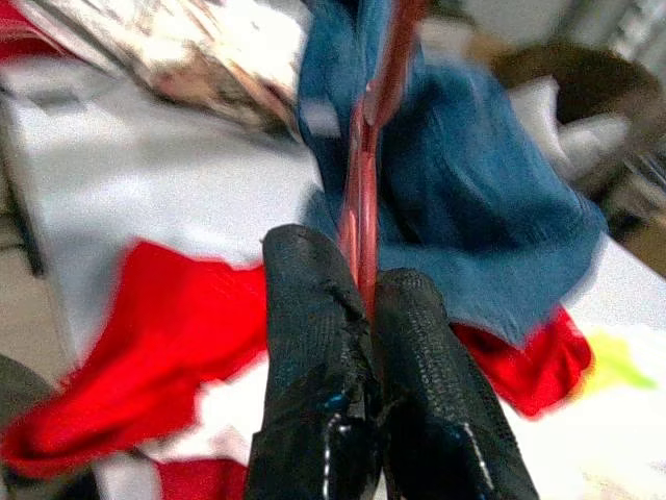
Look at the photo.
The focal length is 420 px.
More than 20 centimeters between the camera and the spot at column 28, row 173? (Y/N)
Y
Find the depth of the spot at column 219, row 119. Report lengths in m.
0.563 meters
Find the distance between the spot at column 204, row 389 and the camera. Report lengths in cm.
24.5 centimeters
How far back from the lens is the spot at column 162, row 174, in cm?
45.2 centimeters
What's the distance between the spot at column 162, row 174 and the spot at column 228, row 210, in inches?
3.4 inches
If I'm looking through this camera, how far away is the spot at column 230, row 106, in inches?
22.2 inches
